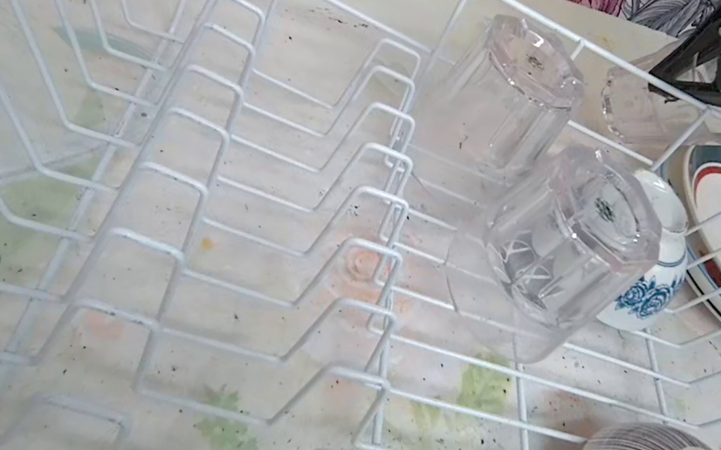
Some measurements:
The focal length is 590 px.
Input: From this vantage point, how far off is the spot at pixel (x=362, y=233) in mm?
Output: roughly 354 mm
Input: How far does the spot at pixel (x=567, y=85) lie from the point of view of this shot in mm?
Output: roughly 317 mm
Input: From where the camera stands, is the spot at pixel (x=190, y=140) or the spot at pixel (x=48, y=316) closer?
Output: the spot at pixel (x=48, y=316)
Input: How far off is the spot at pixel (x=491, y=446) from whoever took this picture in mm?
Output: roughly 318 mm
